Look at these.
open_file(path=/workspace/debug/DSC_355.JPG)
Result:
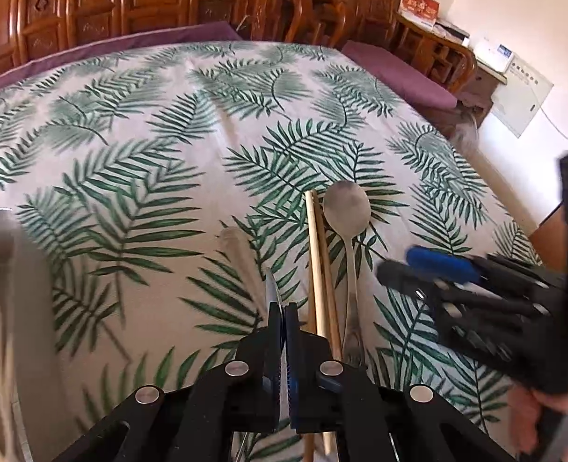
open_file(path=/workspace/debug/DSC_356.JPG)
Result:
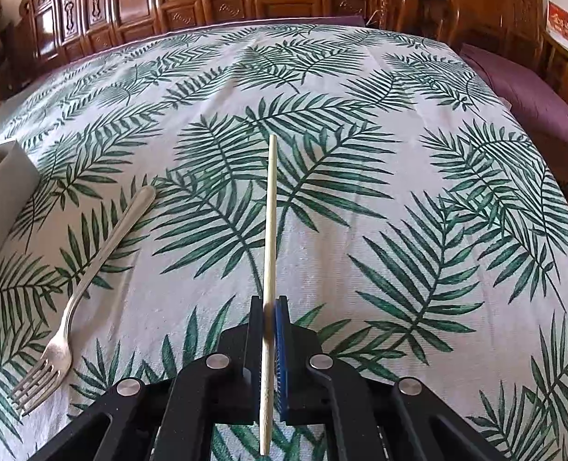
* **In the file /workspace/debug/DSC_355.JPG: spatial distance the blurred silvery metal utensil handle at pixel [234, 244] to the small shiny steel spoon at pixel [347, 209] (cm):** 9.4
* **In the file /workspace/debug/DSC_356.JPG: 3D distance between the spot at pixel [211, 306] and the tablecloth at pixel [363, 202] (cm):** 10.7
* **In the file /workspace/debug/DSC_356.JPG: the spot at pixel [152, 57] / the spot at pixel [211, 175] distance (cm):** 36.8
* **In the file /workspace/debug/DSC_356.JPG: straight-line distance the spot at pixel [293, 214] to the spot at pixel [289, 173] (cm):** 3.5
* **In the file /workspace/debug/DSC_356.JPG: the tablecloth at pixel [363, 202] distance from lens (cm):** 17.1
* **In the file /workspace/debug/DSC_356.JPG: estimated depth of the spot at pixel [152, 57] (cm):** 38.7
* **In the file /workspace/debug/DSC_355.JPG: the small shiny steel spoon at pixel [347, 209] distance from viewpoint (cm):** 23.0
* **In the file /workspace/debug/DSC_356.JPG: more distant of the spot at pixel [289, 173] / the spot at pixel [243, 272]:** spot at pixel [289, 173]
